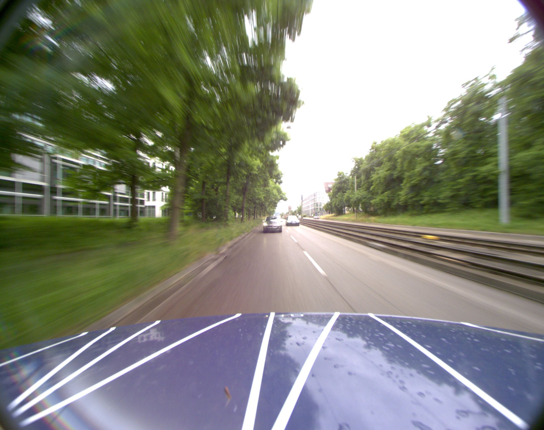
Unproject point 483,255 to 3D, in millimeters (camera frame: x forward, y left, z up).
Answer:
(6958, -7671, -1401)

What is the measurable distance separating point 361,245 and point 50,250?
13243 mm

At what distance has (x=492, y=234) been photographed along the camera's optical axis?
15.5 meters

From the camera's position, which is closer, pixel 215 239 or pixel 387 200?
pixel 215 239

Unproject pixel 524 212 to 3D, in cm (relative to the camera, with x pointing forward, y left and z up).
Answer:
(1519, -1998, 38)

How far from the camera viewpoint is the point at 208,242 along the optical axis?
7795 millimetres

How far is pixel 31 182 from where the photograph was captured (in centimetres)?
2020

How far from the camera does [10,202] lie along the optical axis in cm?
1907

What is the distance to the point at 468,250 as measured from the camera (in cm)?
791

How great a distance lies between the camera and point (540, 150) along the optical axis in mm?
15105

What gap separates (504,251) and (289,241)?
9.04m

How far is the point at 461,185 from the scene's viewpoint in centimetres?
2185

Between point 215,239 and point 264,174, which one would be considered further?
point 264,174

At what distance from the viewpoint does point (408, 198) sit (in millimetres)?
28616

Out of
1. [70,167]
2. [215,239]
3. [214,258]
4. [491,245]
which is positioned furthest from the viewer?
[70,167]

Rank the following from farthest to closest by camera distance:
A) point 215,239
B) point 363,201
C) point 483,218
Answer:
1. point 363,201
2. point 483,218
3. point 215,239

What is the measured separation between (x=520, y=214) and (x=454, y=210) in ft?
28.2

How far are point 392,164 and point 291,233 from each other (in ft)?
94.4

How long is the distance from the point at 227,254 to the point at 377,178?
3556 centimetres

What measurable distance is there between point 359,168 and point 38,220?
2098 inches

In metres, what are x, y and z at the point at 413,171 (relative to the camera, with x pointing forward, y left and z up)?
(27.69, -20.41, 6.55)

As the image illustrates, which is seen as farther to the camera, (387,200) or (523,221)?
(387,200)

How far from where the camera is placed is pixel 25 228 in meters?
9.52
